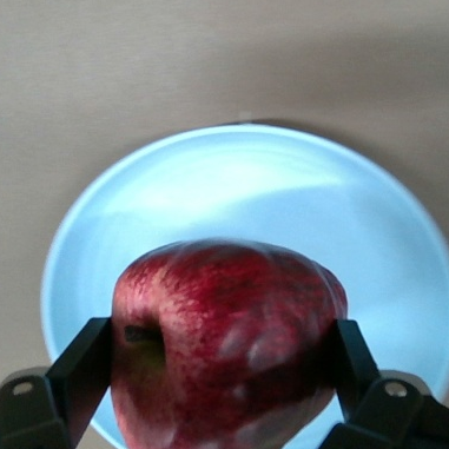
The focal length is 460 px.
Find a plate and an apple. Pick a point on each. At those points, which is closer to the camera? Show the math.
Plate: at (290, 189), depth: about 21.2 cm
Apple: at (222, 322), depth: about 12.3 cm
Comparison: 12.3 < 21.2
Closer: apple
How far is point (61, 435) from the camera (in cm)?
8.7
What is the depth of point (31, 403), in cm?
10.3
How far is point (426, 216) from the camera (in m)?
0.20
